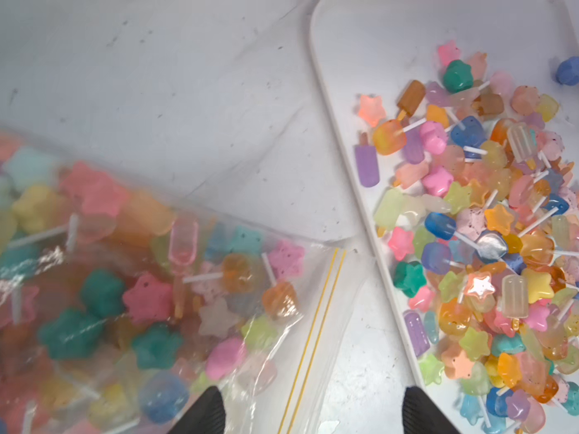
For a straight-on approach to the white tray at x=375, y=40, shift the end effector 4.2 cm right and 12.1 cm up.
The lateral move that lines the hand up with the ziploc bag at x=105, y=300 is 10.4 cm left.
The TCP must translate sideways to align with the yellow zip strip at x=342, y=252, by 1.6 cm right.
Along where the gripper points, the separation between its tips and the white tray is 18.8 cm.
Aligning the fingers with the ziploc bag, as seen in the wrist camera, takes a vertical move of 0.4 cm up.
